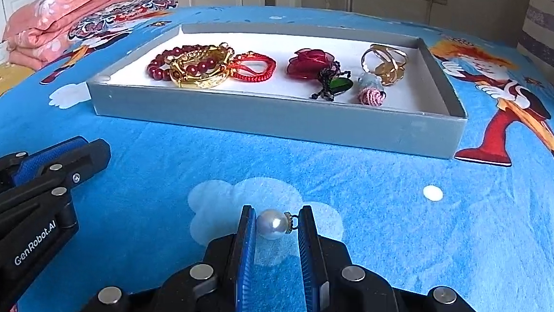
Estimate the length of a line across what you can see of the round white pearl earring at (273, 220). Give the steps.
True size ≈ 1.4 cm
Endpoints: (271, 208), (278, 238)
Size in the image = √((278 − 271)² + (238 − 208)²) = 31 px
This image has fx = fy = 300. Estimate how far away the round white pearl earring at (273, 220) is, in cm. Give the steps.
Distance = focal length × true size ÷ size in the image = 300 × 1.4 ÷ 31 = 13.5 cm
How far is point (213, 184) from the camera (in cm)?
16.5
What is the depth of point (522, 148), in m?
0.181
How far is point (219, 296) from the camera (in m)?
0.071
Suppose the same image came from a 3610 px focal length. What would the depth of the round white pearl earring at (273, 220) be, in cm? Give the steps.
Distance = focal length × true size ÷ size in the image = 3610 × 1.4 ÷ 31 = 163.0 cm
